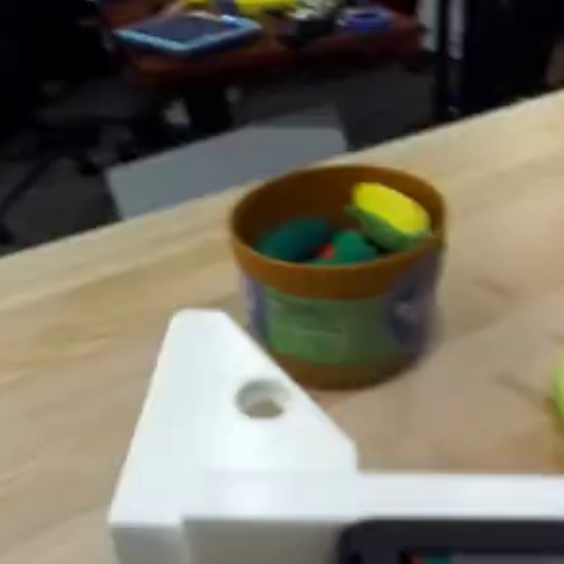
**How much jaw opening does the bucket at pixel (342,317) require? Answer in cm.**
11.8cm.

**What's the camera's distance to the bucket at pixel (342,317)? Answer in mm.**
405mm.

